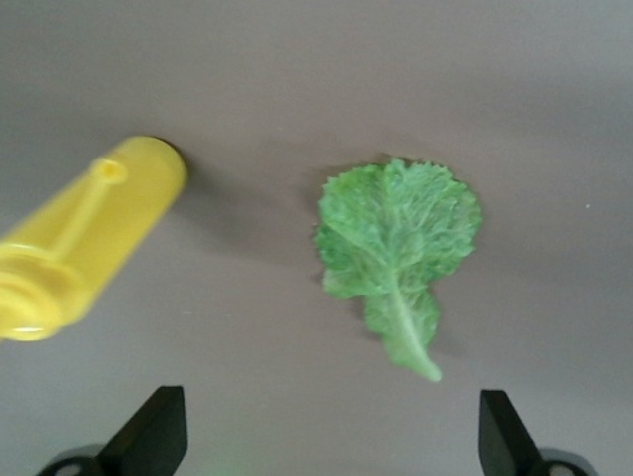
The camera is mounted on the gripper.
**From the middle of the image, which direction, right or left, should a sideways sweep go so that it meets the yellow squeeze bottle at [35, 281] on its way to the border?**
left

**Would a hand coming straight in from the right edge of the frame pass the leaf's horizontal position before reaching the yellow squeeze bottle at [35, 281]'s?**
yes

